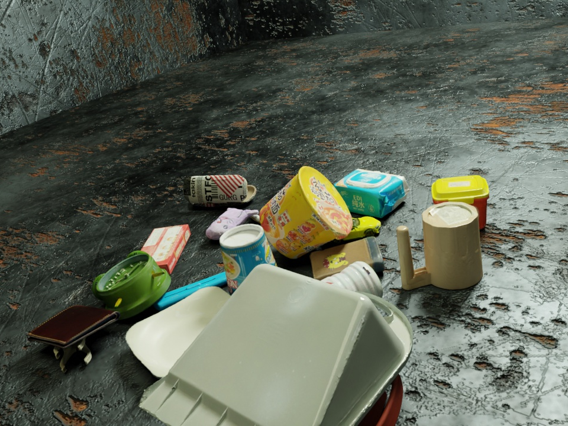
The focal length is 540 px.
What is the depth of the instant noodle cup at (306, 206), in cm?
92.6
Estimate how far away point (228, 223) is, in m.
1.062
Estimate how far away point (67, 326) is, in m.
0.825
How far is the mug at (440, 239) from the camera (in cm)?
79.5
